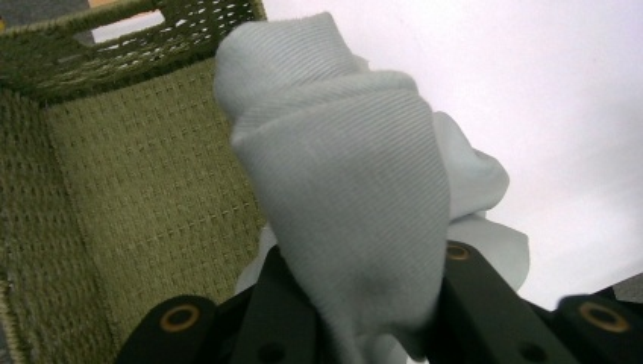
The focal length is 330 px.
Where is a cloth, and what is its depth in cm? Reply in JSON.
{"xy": [338, 147], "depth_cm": 6.0}
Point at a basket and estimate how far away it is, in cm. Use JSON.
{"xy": [132, 220], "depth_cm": 36.0}
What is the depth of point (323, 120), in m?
0.06
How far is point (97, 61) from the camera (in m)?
0.32
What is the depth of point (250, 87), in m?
0.07
